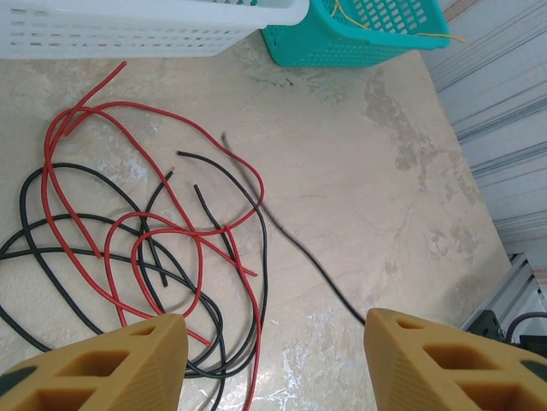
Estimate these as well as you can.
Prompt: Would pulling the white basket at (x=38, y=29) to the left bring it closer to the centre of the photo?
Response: No.

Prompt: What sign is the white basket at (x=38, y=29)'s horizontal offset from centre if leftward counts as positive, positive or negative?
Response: Positive.

